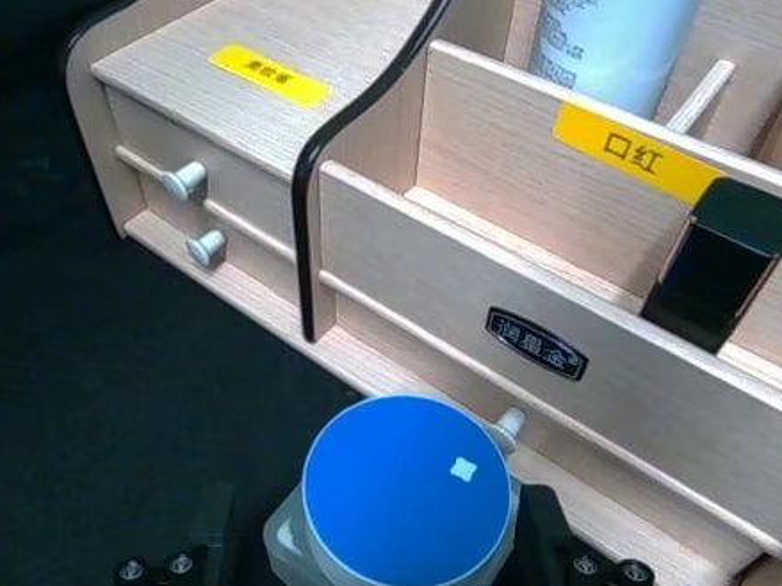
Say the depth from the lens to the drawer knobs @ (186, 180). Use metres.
0.250
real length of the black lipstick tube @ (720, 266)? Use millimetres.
37
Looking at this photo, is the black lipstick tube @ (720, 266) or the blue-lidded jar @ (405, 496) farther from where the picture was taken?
blue-lidded jar
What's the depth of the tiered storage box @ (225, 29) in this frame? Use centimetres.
27.5
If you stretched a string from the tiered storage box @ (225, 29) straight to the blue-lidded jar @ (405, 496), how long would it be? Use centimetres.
19.3
